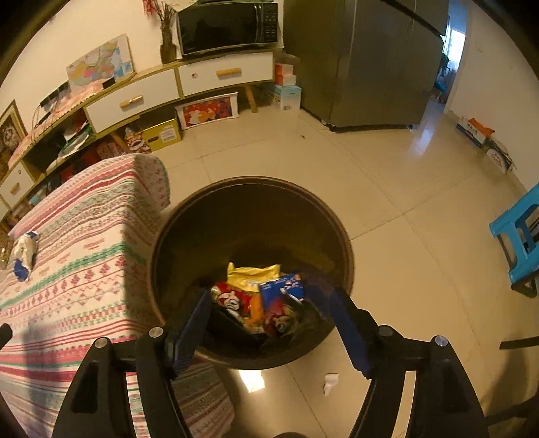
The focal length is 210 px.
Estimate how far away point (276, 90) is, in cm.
95.9
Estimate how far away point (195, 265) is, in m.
0.34
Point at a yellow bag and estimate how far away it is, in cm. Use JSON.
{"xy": [251, 276], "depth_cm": 43.9}
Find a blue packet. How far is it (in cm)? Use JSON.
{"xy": [281, 287], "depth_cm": 42.2}
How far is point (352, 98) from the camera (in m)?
0.76
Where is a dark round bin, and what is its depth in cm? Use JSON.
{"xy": [253, 215], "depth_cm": 34.8}
